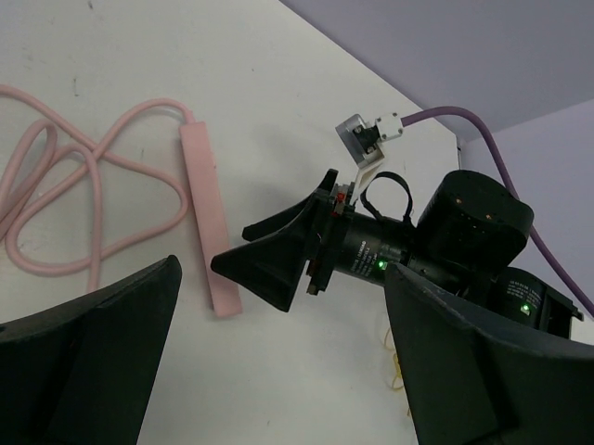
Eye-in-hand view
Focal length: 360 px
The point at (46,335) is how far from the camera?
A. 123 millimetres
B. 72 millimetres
B
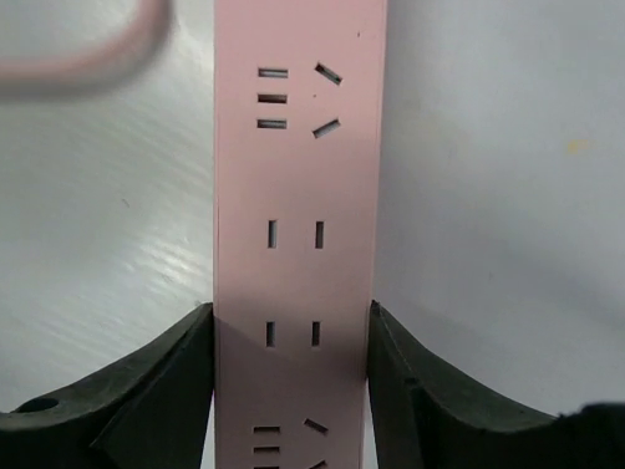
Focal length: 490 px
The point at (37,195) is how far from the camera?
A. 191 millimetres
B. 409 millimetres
A
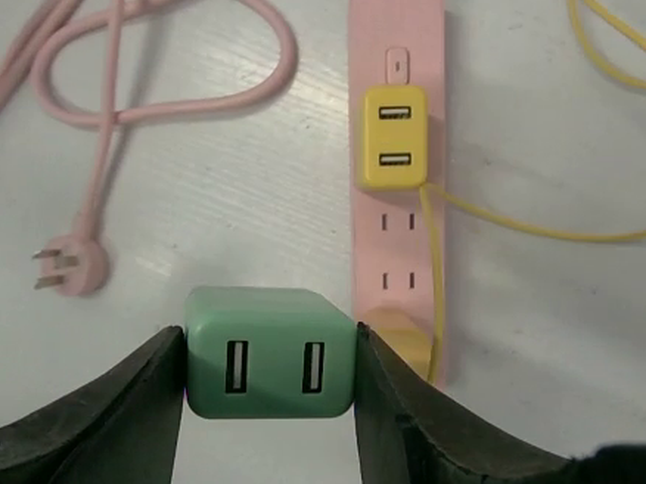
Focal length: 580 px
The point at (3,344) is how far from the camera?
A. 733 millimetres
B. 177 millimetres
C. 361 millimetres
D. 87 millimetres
C
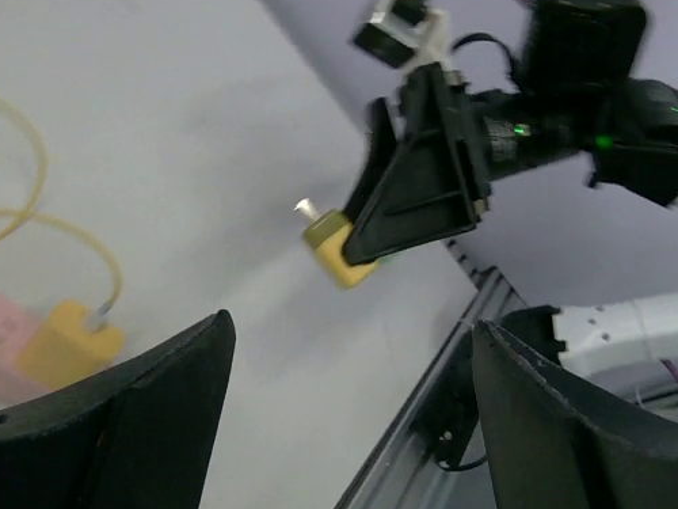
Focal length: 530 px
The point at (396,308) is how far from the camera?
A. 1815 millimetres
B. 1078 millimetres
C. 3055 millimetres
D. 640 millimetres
D
